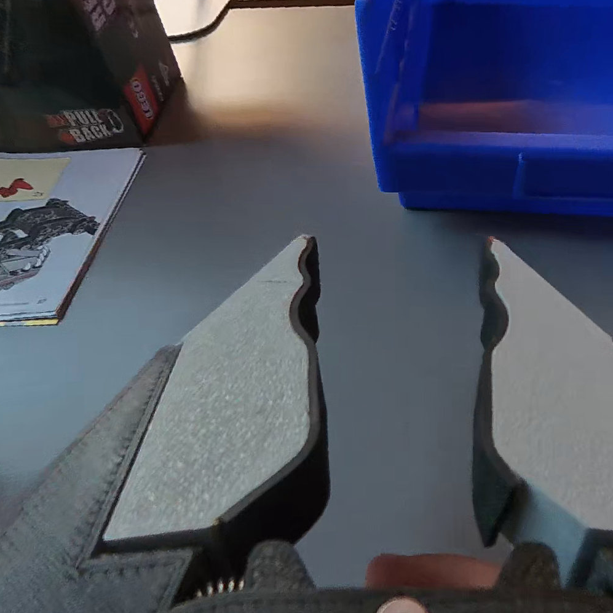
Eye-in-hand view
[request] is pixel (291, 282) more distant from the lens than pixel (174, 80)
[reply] no
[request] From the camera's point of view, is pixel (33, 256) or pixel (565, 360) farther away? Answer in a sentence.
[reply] Pixel (33, 256) is farther.
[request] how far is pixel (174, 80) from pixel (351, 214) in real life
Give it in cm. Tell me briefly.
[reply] Straight line: 19.3 centimetres.
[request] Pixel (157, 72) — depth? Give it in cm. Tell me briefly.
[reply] Somewhere near 34.6 centimetres.
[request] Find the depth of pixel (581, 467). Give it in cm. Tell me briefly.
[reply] Roughly 6.5 centimetres.
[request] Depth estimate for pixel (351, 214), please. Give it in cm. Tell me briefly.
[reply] Approximately 26.0 centimetres.
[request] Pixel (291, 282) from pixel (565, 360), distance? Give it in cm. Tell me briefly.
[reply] Straight line: 6.0 centimetres.
